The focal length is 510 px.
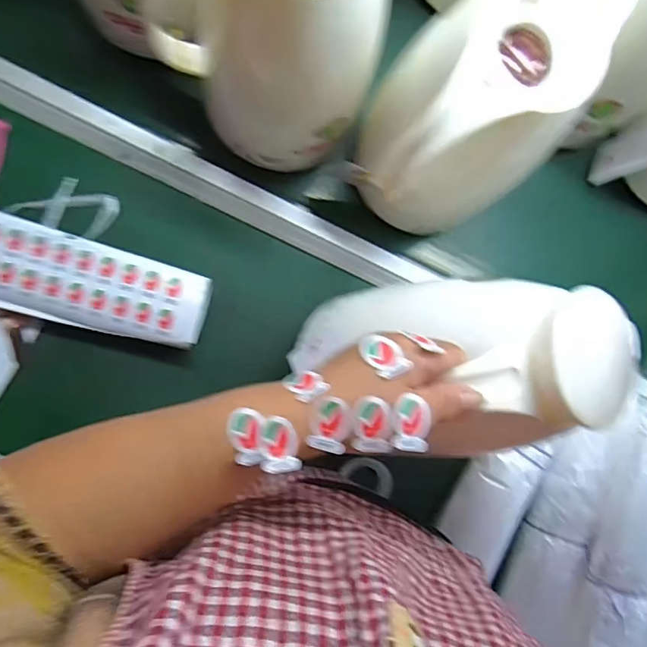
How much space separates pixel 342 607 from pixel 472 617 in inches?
3.63

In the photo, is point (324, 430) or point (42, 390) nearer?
point (324, 430)

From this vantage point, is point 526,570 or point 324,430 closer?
point 324,430

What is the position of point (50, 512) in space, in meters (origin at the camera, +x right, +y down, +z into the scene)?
(-0.143, 0.099, 0.254)

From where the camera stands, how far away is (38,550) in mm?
249

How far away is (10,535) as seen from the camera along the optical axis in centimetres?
24.4

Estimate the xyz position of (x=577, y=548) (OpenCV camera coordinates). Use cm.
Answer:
(28.1, 25.0, 54.6)

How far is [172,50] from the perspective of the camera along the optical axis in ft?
1.442

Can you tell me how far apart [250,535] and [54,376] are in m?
0.338

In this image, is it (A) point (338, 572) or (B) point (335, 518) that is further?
(B) point (335, 518)

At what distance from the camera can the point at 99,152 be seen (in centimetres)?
53.0

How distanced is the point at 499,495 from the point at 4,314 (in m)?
0.545

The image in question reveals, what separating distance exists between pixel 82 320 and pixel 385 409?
0.357 metres

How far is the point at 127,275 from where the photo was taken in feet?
1.632

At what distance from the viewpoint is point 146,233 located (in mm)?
536

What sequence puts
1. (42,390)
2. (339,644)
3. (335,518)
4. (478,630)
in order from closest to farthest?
(339,644), (478,630), (335,518), (42,390)

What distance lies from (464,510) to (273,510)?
0.981ft

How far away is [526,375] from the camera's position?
31.8 cm

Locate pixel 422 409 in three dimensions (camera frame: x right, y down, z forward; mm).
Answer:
(54, 48, 274)

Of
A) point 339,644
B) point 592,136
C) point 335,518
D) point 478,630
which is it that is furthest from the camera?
point 592,136

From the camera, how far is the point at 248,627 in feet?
0.709

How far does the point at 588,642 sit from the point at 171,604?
514mm

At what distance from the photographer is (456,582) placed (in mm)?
334
